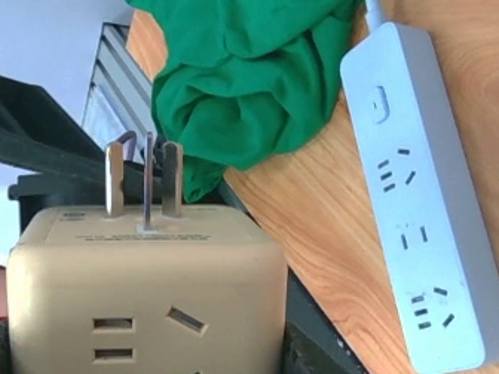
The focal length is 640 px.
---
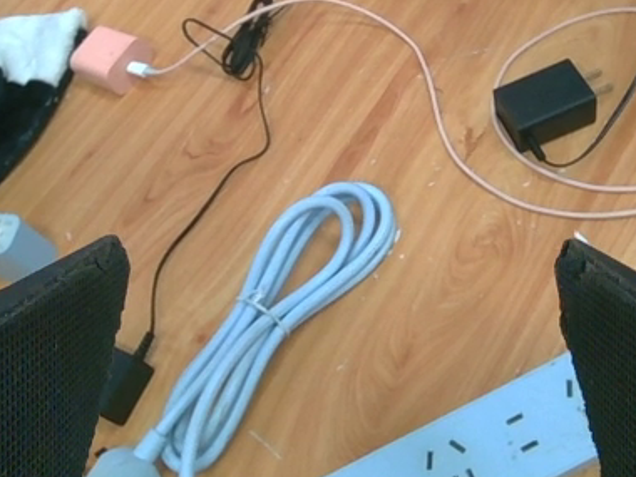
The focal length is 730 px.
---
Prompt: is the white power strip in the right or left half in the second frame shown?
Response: right

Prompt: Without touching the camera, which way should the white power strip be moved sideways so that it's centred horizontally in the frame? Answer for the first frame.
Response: left

